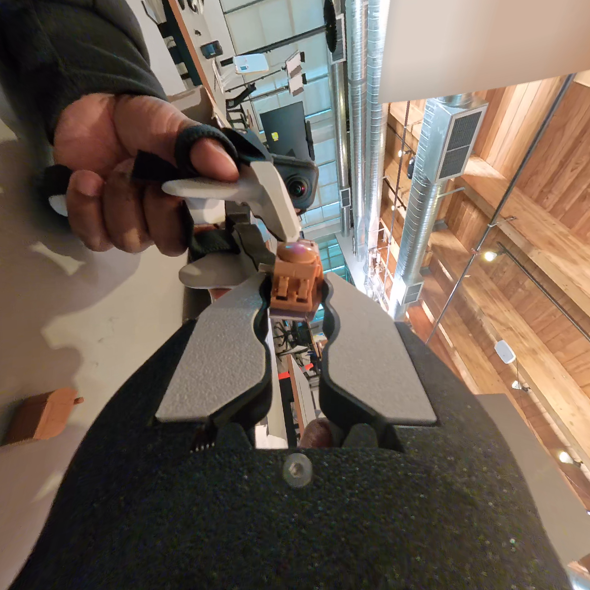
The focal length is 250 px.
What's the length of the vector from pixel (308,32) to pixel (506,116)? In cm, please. About 226.1 centimetres apart.
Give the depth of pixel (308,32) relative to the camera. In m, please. About 2.655 metres from the camera.
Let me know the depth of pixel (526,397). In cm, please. That's 347.7 centimetres.
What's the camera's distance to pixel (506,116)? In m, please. Looks like 2.680 metres.
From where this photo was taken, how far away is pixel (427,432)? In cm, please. 6.0 centimetres.
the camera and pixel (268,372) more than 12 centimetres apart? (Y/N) N.
